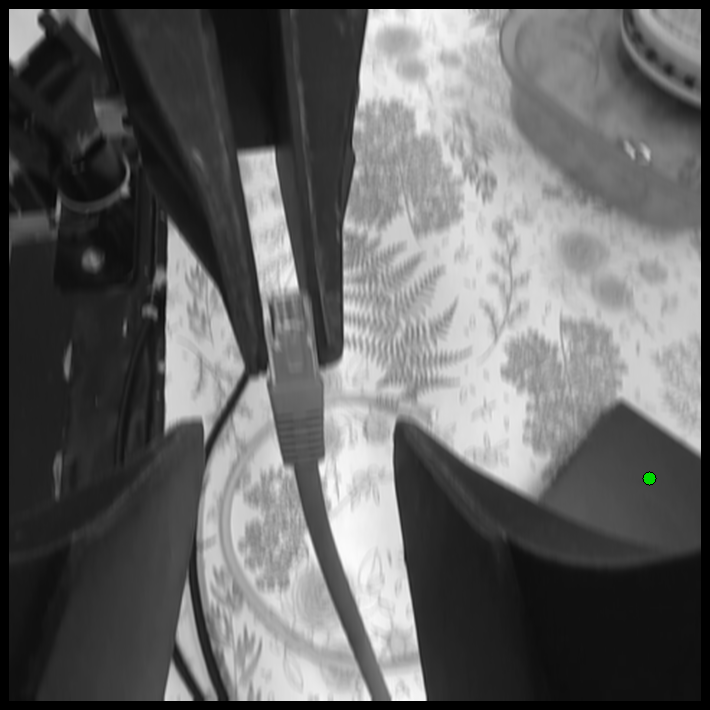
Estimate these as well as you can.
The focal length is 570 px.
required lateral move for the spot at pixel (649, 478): right
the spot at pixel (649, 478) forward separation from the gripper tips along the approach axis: 0.09 meters
